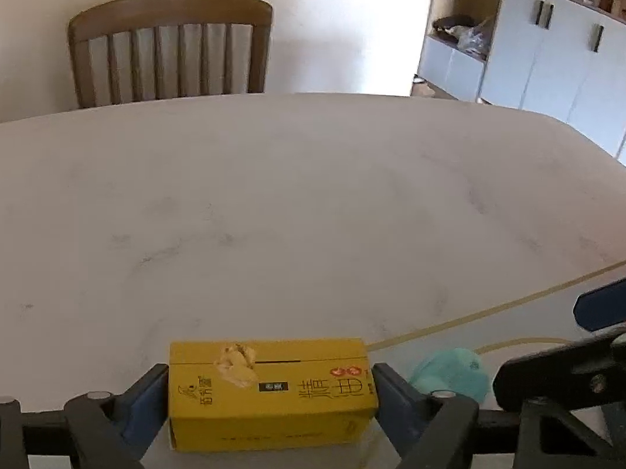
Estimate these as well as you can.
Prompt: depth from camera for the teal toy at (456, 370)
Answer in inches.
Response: ~6.4 in.

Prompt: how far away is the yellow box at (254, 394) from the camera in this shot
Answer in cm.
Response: ~13.4 cm.

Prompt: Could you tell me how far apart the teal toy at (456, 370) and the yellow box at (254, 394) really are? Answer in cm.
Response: ~8.4 cm.

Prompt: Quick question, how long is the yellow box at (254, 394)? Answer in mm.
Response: ~66 mm.

